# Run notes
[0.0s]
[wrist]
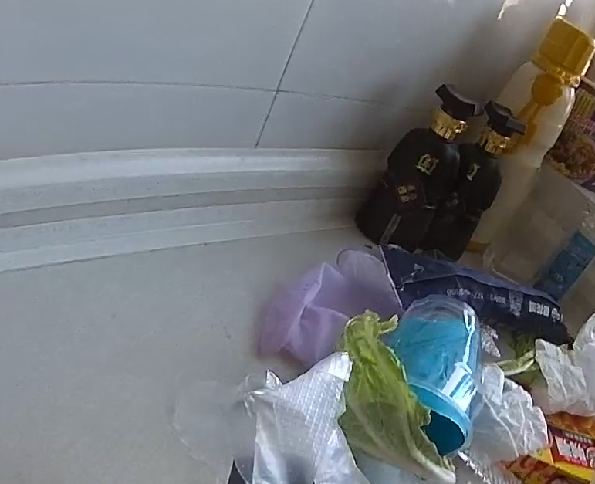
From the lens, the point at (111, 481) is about 23.8 centimetres away.
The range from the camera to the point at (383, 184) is 50.3 centimetres.
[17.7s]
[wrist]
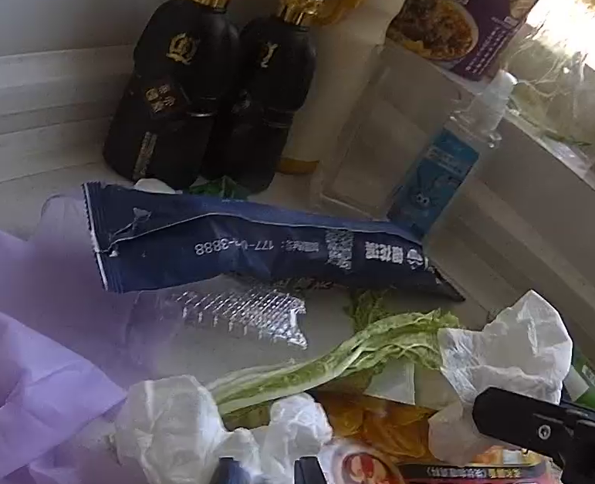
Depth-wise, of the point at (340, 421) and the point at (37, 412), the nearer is the point at (37, 412).
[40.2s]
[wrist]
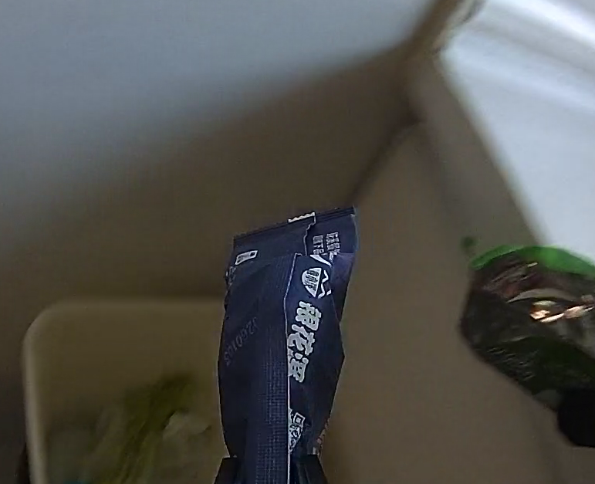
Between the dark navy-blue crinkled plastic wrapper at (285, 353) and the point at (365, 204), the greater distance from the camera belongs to the point at (365, 204).
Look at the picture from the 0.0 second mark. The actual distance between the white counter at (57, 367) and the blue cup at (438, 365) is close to 20.6 centimetres.
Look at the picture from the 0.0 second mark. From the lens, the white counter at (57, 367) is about 27.9 centimetres away.
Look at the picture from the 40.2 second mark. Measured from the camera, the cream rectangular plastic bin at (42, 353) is 43.3 centimetres away.
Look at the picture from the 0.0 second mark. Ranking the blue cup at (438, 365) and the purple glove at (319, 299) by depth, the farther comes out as the purple glove.
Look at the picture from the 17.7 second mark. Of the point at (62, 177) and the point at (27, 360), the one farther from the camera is the point at (62, 177).
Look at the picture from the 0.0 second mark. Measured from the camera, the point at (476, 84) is 54.5 centimetres away.
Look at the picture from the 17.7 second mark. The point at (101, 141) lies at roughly 34.8 centimetres from the camera.
